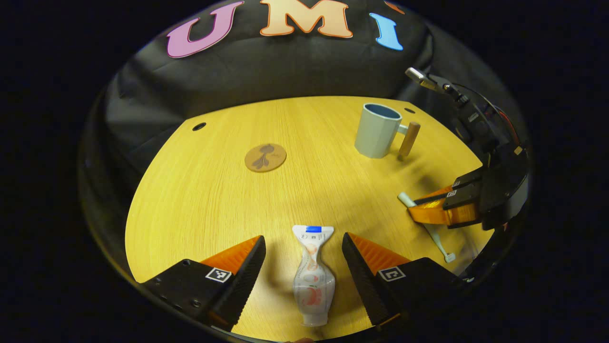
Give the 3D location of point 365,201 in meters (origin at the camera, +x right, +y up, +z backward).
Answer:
(0.088, -0.045, -0.207)

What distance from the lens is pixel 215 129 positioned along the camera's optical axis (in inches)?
14.57

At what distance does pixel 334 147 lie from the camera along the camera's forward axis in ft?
0.959

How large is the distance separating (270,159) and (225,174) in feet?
0.286

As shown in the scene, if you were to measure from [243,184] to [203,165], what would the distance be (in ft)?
0.400

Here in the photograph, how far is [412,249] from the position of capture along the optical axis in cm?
14.7

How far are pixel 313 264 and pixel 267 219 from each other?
9.2 cm

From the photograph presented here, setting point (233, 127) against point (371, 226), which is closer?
point (371, 226)

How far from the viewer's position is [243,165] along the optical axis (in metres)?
0.264

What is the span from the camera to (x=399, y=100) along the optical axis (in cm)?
55.9

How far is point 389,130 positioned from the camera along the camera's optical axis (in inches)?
8.46

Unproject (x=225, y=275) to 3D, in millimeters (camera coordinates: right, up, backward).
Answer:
(-48, -70, -63)

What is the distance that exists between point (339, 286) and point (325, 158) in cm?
22.9

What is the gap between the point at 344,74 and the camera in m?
0.475

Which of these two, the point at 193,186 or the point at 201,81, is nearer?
the point at 193,186

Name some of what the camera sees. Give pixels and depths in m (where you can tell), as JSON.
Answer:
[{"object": "desktop", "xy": [200, 200], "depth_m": 0.207}, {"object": "round brown coaster", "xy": [265, 157], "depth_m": 0.272}, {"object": "cup", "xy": [375, 130], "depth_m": 0.226}, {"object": "crumpled white toothpaste tube", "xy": [313, 278], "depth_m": 0.118}, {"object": "toothbrush", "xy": [435, 237]}]

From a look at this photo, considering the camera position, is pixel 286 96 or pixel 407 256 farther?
pixel 286 96

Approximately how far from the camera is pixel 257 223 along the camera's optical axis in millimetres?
187
